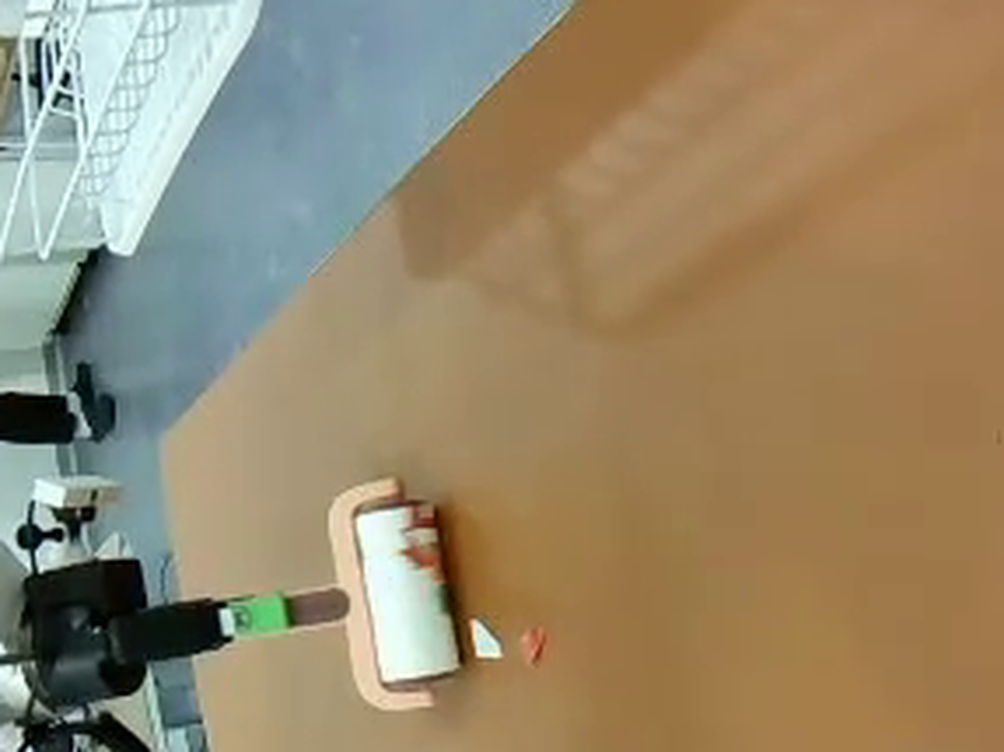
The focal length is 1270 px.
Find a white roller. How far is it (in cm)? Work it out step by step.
Pixel: (397, 536)
Edges: (392, 510), (421, 679)
Span in pixels = √((421 - 392)² + (679 - 510)²) = 171 px
Real span ≈ 10.3 cm
Distance = focal length · real span / span in pixels = 1270 · 10.3 / 171 = 76.5 cm
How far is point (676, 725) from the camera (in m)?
0.603
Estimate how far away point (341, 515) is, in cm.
77.9
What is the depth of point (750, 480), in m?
0.547
